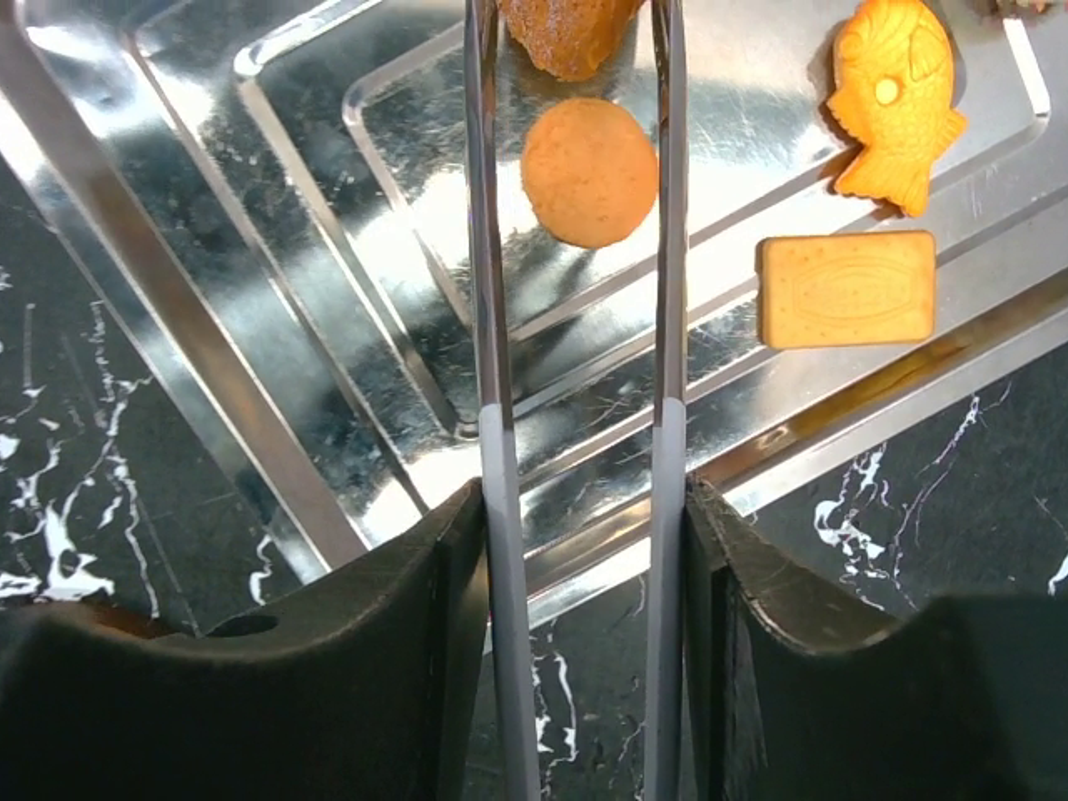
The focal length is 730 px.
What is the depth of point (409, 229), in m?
0.221
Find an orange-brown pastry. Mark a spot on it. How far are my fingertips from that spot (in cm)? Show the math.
Where the fingertips would meet: pixel (585, 493), depth ~ 14.9 cm
Orange-brown pastry: pixel (589, 157), depth ~ 21.4 cm
Ahead = object depth - fingertip depth = 21.4 - 14.9 = 6.5 cm
Right of the fingertips ~ -0.2 cm
Down from the fingertips ~ -9.2 cm
Total distance = sqrt(ahead**2 + right**2 + down**2) = sqrt(6.5**2 + (-0.2)**2 + (-9.2)**2) = 11.3 cm
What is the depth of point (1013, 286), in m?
0.244
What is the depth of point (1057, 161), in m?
0.237
